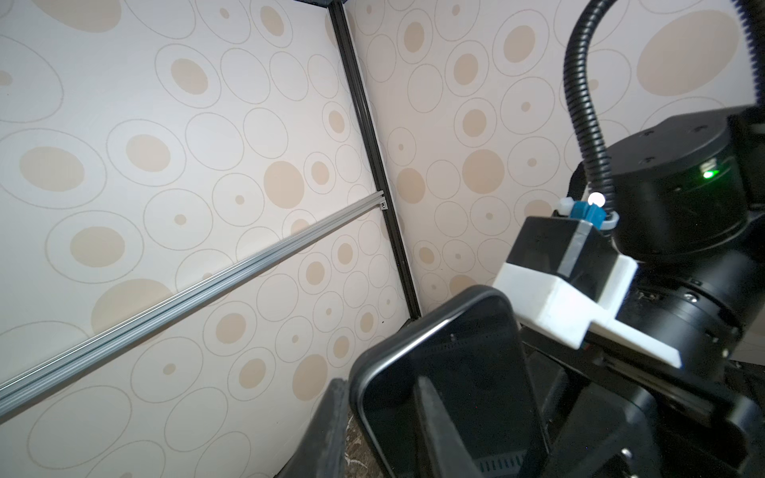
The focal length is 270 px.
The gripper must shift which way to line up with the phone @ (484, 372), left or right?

Right.

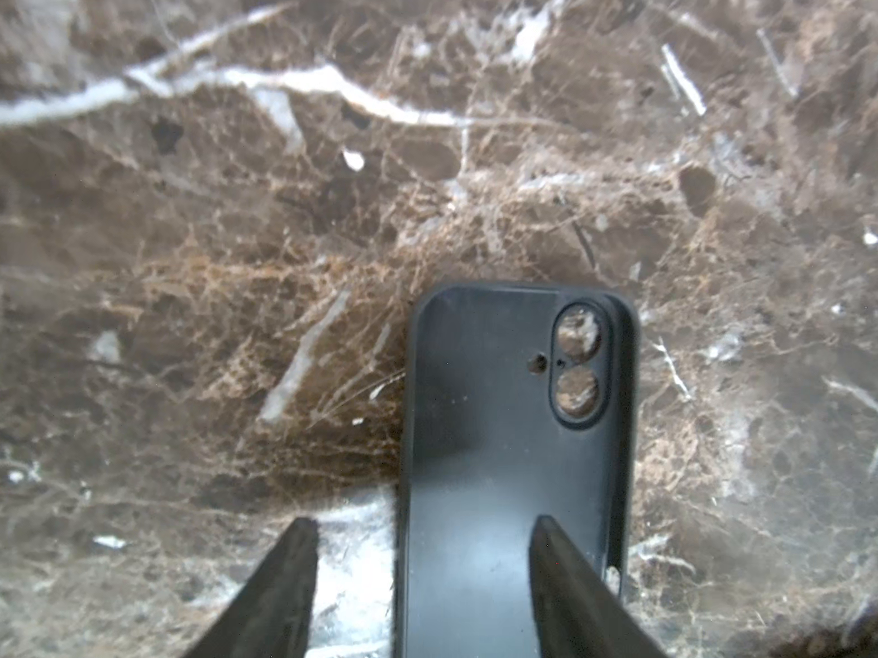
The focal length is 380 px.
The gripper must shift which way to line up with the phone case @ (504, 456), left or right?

Right.

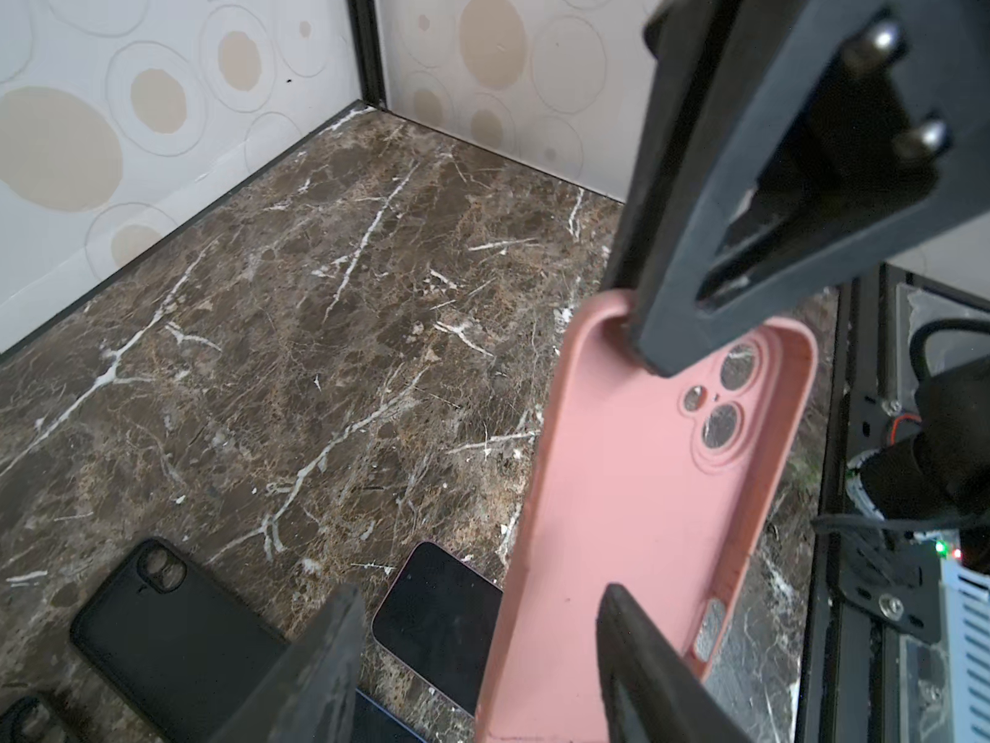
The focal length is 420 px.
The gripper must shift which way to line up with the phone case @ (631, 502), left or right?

Right.

